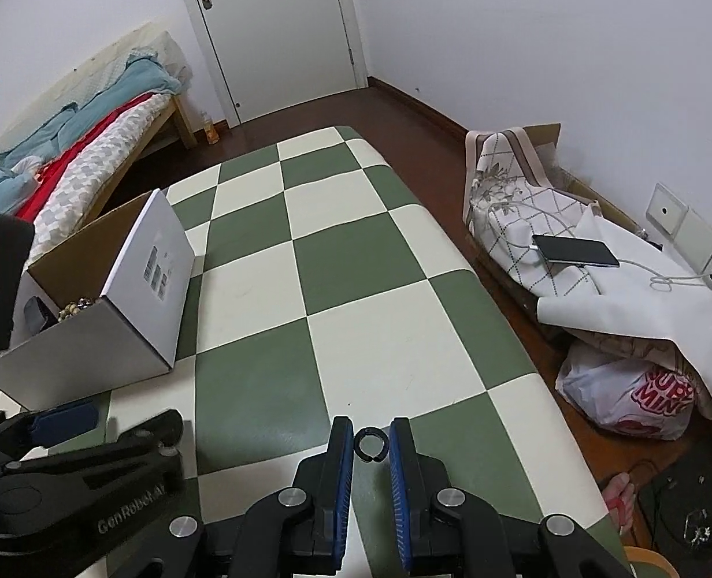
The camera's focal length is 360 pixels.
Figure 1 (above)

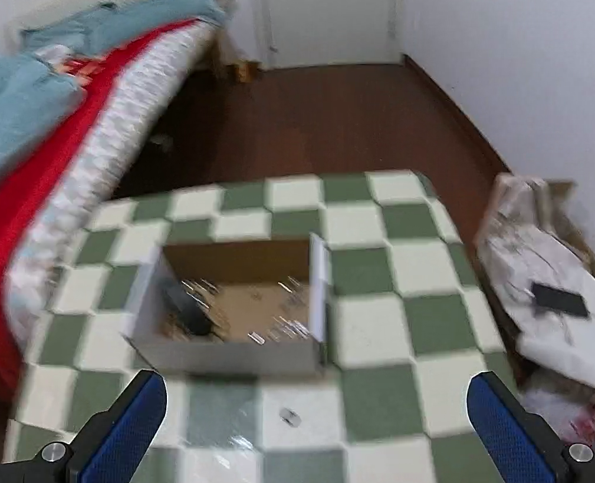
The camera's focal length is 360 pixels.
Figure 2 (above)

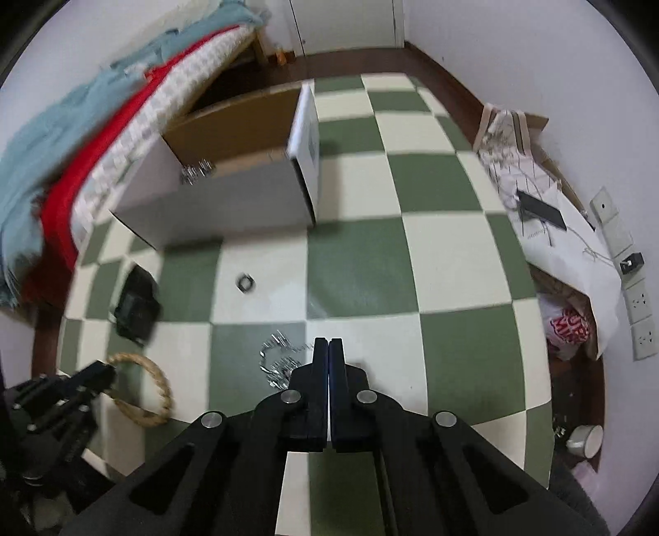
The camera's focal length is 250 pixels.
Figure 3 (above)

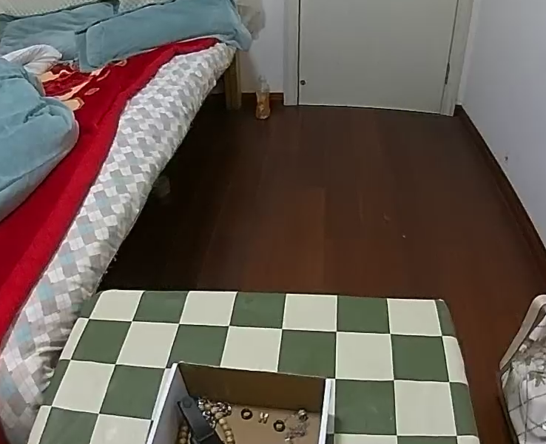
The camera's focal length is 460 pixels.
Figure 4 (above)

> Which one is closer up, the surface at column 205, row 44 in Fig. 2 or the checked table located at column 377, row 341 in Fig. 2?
The checked table located at column 377, row 341 in Fig. 2.
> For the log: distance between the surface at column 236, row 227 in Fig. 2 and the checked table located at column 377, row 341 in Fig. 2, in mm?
240 mm.
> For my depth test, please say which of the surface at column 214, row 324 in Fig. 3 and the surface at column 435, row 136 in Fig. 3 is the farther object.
The surface at column 435, row 136 in Fig. 3.
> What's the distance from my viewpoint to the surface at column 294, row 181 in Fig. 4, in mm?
1766 mm.
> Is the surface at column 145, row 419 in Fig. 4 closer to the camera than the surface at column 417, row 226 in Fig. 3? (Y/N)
N.
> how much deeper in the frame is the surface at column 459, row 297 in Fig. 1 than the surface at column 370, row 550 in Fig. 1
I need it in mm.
81 mm.
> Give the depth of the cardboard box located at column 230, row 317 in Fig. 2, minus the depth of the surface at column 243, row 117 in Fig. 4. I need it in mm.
-1951 mm.
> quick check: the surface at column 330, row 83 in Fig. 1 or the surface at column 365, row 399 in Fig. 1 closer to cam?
The surface at column 365, row 399 in Fig. 1.
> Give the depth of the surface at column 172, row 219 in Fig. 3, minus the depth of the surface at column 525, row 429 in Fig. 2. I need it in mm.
110 mm.
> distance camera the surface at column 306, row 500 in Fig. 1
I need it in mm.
69 mm.
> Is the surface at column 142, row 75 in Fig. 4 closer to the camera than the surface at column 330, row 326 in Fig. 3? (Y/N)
N.
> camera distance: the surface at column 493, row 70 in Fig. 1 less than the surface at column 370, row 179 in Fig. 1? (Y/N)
N.
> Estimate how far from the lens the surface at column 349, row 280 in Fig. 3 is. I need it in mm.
172 mm.
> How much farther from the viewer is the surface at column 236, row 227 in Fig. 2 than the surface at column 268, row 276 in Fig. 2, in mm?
80 mm.
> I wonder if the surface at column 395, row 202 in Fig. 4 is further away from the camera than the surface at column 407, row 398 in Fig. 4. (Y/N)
Y.
